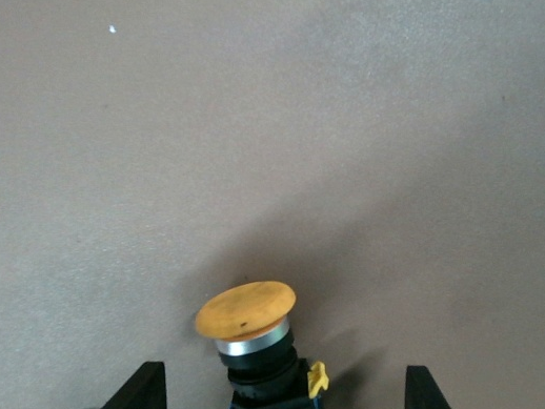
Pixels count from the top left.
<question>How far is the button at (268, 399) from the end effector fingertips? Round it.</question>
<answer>about 1 centimeter</answer>
